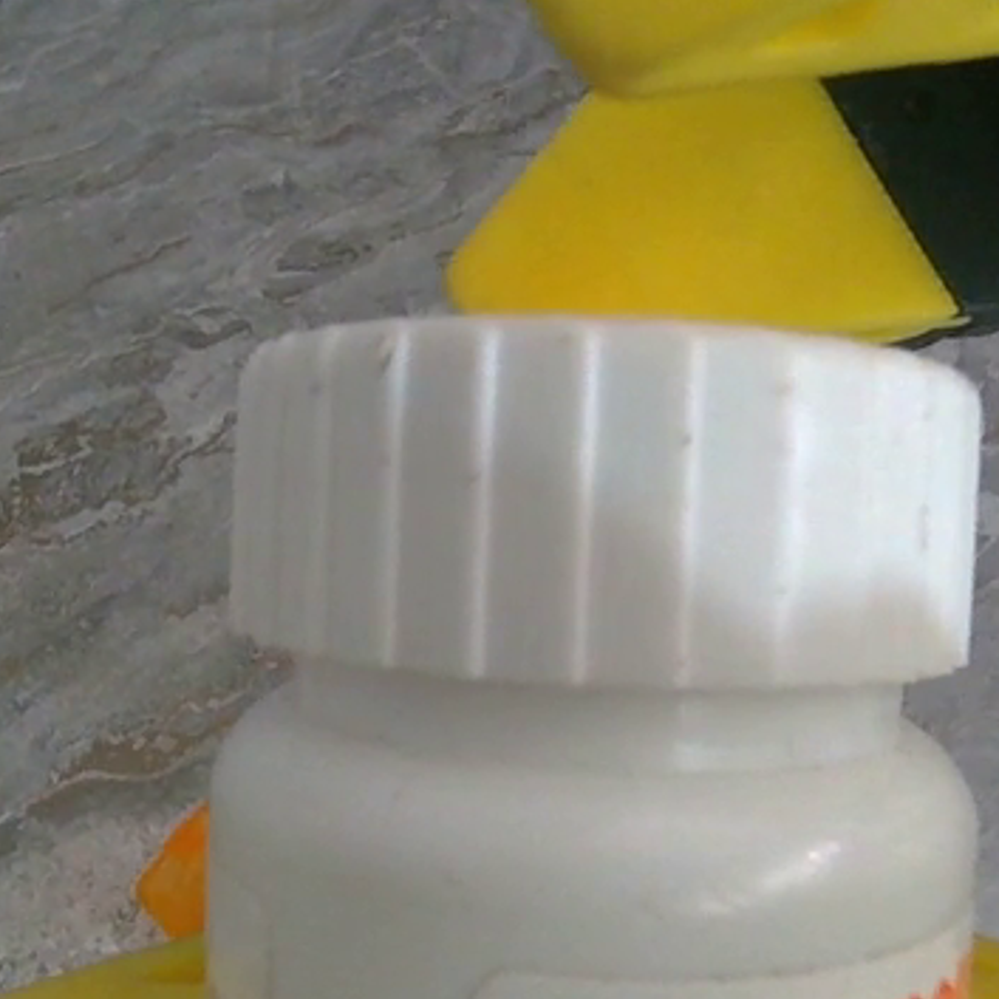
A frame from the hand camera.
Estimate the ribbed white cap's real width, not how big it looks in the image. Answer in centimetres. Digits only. 1.7
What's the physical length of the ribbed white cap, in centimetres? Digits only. 4.3
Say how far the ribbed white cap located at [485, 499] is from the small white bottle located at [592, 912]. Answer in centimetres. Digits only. 2.0
